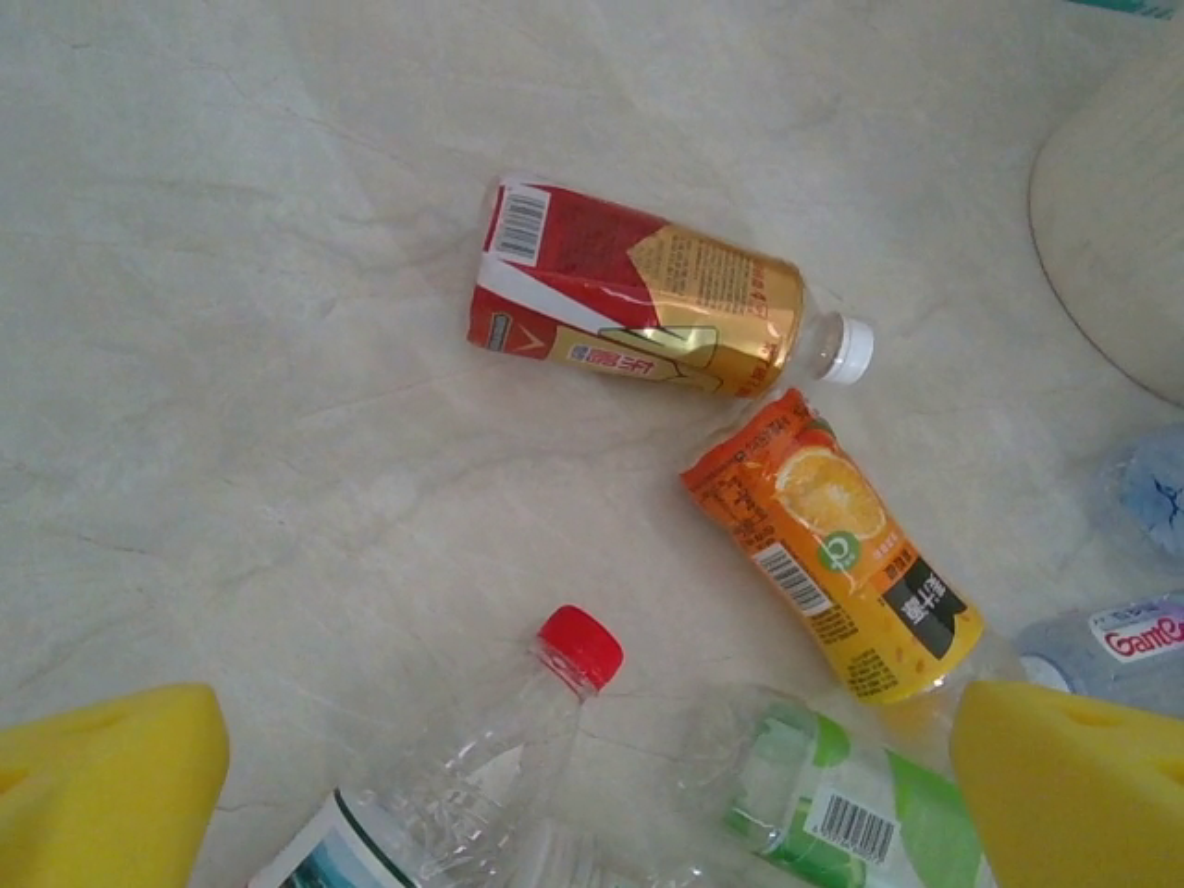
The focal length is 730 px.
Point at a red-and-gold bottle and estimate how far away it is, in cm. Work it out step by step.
Position in the image: (639, 306)
Opposite edges: (661, 380), (690, 229)
Apparent size = √((690 - 661)² + (380 - 229)²) = 154 px
True size ≈ 6.5 cm
Depth = focal length · true size / apparent size = 730 · 6.5 / 154 = 30.8 cm
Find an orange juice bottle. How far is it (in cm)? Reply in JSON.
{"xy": [833, 565], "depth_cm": 28.1}
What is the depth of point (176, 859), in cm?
8.2
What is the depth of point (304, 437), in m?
0.308
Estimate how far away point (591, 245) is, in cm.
28.9
